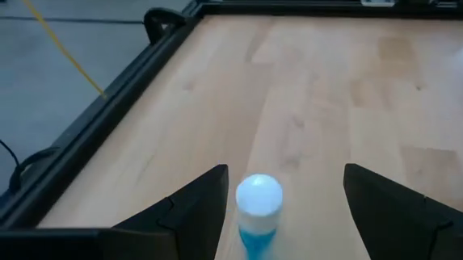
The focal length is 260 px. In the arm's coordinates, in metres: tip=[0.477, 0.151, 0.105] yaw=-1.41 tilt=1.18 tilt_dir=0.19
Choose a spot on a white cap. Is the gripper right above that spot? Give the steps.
White cap: at (259, 190)
Going straight down, the gripper lands at: (285, 192)
Offset right in the image ≈ -0.012 m
Offset up in the image ≈ 0.000 m
Image right, in the arm's axes = (cos(yaw), sin(yaw)) = (cos(-1.41), sin(-1.41)) = (0.160, -0.987)
Image up, in the arm's axes = (-sin(yaw), cos(yaw)) = (0.987, 0.160)
Move = offset right * image right + offset up * image up = -0.012 * (0.160, -0.987) + 0.000 * (0.987, 0.160) = (-0.002, 0.012) m
New position = tip + move = (0.477, 0.151) + (-0.002, 0.012) = (0.475, 0.163) m
Distance to move = sqrt((-0.002)^2 + 0.012^2) = 0.012 m
Lined up (within 0.02 m)? 0.012 < 0.02, so yes
